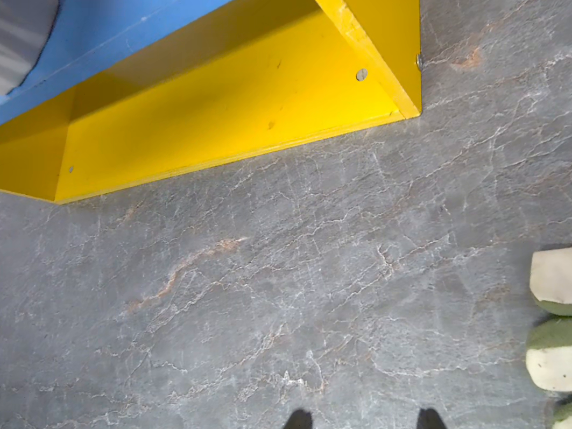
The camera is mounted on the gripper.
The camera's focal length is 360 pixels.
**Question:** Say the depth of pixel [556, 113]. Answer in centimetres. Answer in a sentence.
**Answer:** Pixel [556, 113] sits 18.7 cm from the camera.

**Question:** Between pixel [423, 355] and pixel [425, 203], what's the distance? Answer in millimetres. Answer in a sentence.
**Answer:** The distance from pixel [423, 355] to pixel [425, 203] is 90 mm.

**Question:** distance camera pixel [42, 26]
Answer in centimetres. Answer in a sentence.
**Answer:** Measured from the camera, pixel [42, 26] is 26.1 cm away.

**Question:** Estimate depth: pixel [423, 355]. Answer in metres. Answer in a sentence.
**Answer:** From where the picture was taken, pixel [423, 355] is about 0.208 m away.

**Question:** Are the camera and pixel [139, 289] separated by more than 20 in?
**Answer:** no

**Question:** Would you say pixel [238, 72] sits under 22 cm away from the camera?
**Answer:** no

